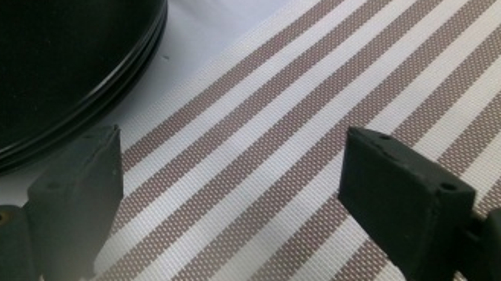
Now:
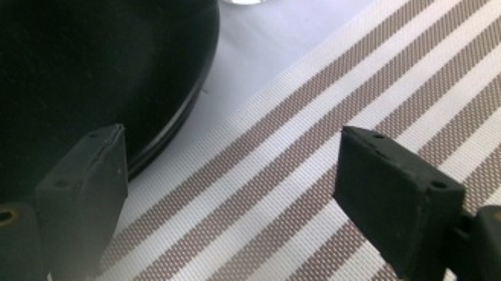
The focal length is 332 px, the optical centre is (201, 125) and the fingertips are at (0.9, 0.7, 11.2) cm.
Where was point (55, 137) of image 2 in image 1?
[13, 95]
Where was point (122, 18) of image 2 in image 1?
out of view
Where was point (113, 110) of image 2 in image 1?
[70, 68]
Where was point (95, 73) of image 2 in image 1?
[53, 39]
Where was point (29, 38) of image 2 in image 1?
out of view
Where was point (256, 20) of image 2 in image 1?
out of view
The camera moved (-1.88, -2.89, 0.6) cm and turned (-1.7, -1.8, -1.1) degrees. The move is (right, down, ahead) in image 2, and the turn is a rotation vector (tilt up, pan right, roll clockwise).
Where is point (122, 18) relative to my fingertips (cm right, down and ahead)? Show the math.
In image 1: out of view, so can't triangulate
Depth by eye ~ 21.9 cm
Right of the camera = (x - centre x) * depth / focal length = (122 - 201) * 21.9 / 332 = -5.2 cm
Down from the camera = (y - centre y) * depth / focal length = (18 - 125) * 21.9 / 332 = -7.1 cm
Offset = (right, down, depth) - fingertips = (-5.2, -7.1, 21.9) - (0.9, 0.7, 11.2) = (-6.1, -7.8, 10.7) cm
Would closing now pinch that exact spot? no
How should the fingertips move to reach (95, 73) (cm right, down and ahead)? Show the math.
In image 1: (53, 39)
Lens distortion: small
Corrected for the turn = (53, 39) rotated by (1.7, 1.8, 1.1) degrees = (66, 27)
Parallax in y = 27 - 73 = -46 px
Pixels from centre = 27 - 125 = -98 px
Depth = (focal length * move down - pixels from centre * move ahead) / parallax = (332 * (-2.89) - (-98) * 0.6) / (-46) = (-959.48 - (-58.8)) / (-46) = -900.68 / (-46) = 19.6 cm
Right of the camera = (x - centre x) * depth / focal length = (95 - 201) * 19.6 / 332 = -6.3 cm
Down from the camera = (y - centre y) * depth / focal length = (73 - 125) * 19.6 / 332 = -3.1 cm
Offset = (right, down, depth) - fingertips = (-6.3, -3.1, 19.6) - (0.9, 0.7, 11.2) = (-7.2, -3.8, 8.4) cm
Would closing now pinch that exact spot? no
